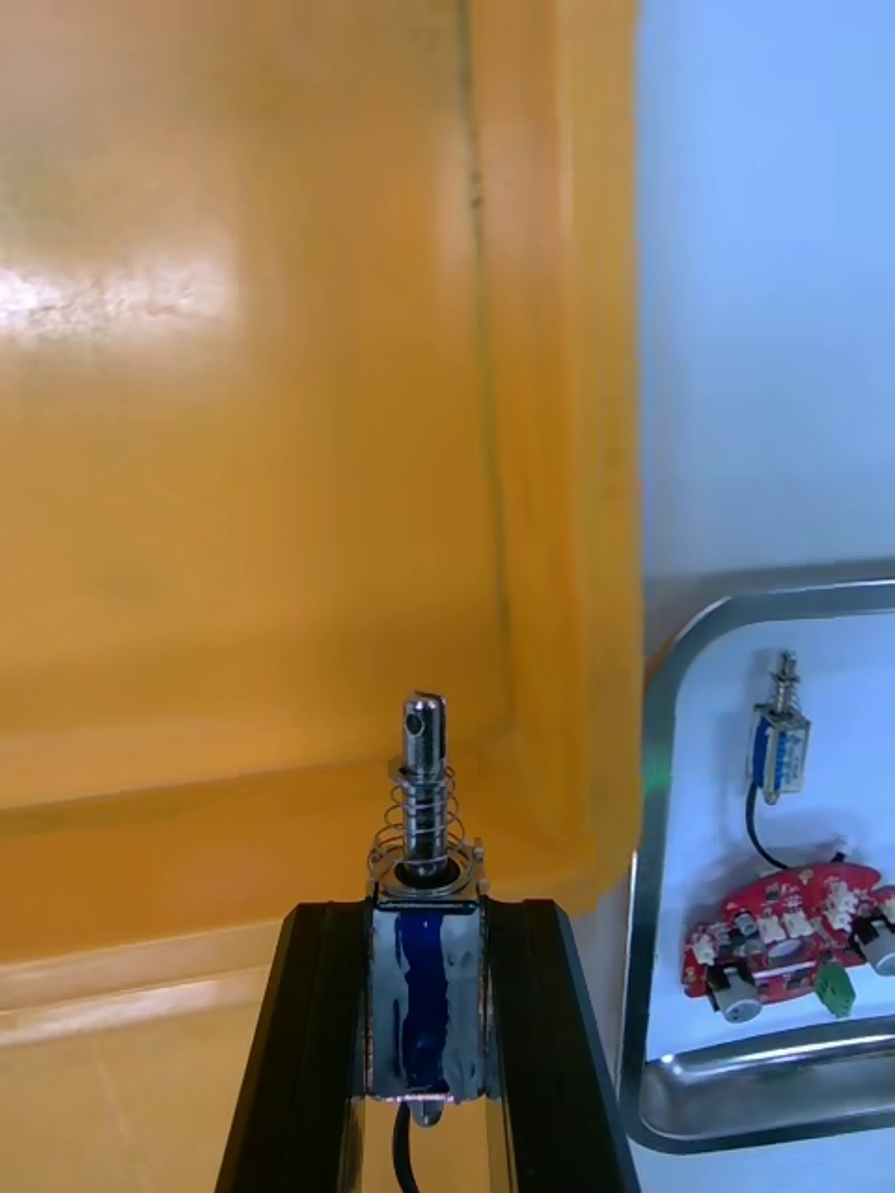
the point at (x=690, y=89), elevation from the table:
0.0 centimeters
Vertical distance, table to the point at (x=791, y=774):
1.6 centimeters
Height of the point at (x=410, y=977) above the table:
15.4 centimeters
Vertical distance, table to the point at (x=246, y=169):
0.0 centimeters
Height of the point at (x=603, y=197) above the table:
6.7 centimeters
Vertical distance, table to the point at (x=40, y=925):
5.1 centimeters
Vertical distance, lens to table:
22.5 centimeters
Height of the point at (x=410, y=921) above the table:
15.2 centimeters
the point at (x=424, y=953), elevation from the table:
15.3 centimeters
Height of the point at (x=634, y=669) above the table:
6.6 centimeters
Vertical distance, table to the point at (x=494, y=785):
2.3 centimeters
